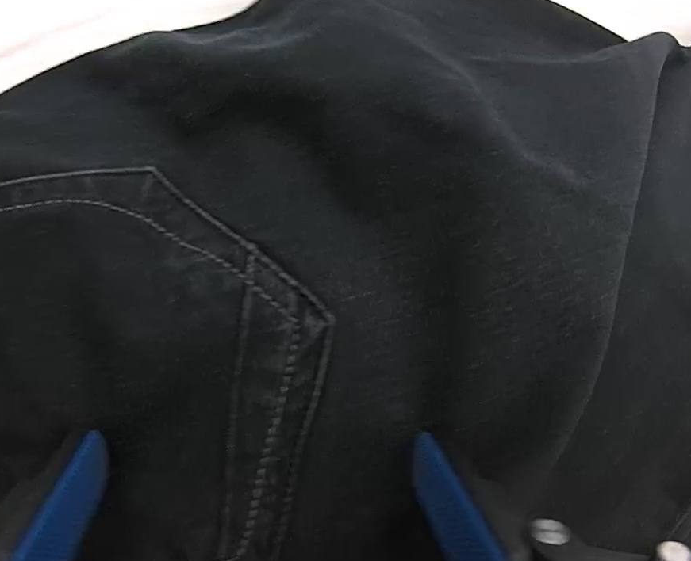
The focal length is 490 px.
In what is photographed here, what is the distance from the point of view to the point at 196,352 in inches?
4.38

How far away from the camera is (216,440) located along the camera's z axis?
0.108 m

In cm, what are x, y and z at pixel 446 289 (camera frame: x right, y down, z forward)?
(2.5, 0.2, 12.1)

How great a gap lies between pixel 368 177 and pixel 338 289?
0.032 meters

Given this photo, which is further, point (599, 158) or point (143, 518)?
point (599, 158)

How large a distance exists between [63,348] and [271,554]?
0.242 ft

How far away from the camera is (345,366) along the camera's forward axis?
0.114m

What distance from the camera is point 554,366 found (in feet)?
0.387

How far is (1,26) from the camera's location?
0.585ft

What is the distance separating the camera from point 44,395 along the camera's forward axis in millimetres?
105

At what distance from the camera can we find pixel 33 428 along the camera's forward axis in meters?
0.102

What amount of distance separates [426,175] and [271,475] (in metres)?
0.085

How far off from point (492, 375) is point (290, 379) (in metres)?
0.049

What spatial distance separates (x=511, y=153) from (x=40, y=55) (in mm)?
197

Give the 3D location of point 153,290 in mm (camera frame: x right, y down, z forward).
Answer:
(-47, 2, 114)

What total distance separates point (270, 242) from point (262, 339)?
25mm

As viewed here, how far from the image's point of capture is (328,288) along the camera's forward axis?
0.119m

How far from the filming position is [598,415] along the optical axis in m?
0.132

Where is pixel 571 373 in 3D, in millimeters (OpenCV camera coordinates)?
(61, 24, 119)
